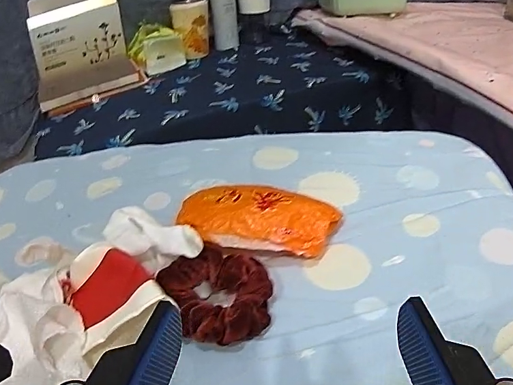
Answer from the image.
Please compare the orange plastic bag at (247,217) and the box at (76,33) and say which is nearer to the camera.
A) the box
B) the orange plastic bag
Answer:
B
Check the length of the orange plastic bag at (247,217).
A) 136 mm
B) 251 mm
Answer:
A
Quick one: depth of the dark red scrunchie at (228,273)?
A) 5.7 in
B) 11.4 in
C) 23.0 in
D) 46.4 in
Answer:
B
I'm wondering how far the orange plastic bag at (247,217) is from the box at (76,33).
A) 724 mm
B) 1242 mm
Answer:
A
